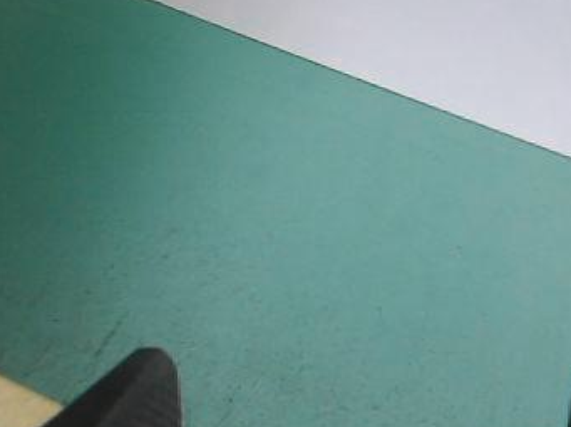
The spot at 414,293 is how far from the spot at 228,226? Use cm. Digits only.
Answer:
13.4
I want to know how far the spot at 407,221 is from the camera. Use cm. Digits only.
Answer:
59.8
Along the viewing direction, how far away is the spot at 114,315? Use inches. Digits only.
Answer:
19.8
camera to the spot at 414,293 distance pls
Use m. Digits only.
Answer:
0.559
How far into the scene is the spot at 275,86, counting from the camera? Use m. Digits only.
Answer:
0.656
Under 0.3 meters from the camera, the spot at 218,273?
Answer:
nope
